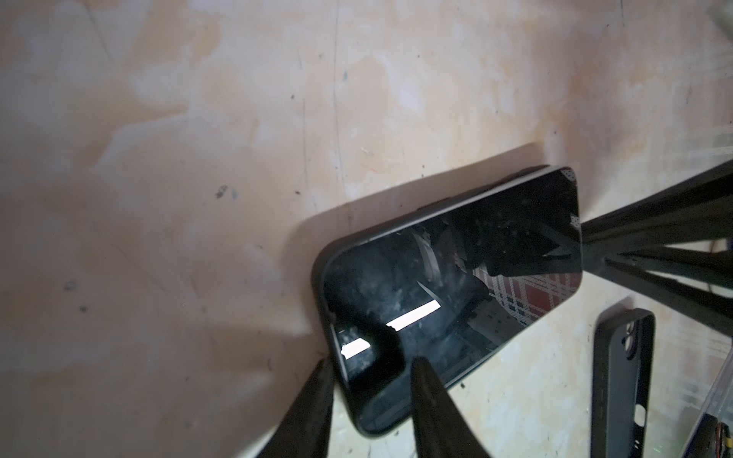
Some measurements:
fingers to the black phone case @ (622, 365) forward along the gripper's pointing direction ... 3.1 in
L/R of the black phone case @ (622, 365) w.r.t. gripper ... right
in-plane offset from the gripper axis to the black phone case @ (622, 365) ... 8.3 in right and 4.2 in down
